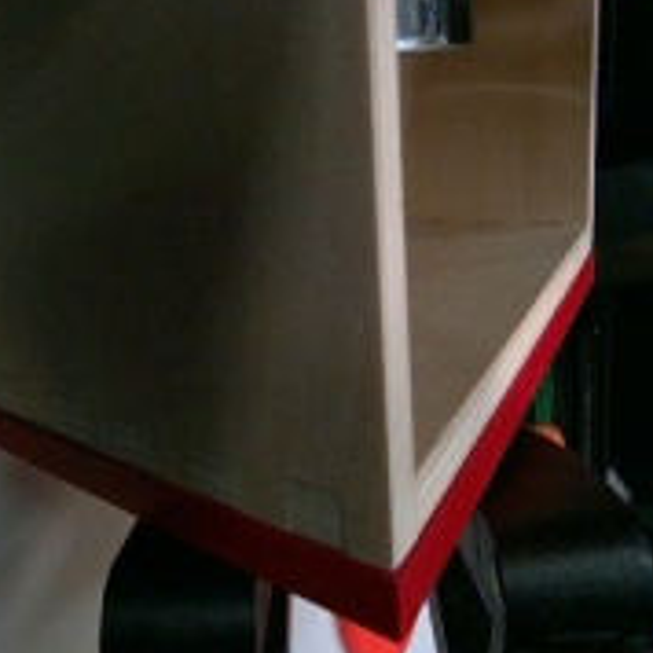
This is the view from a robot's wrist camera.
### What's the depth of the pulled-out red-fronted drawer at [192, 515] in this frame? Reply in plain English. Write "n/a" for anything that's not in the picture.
7.7 centimetres from the camera.

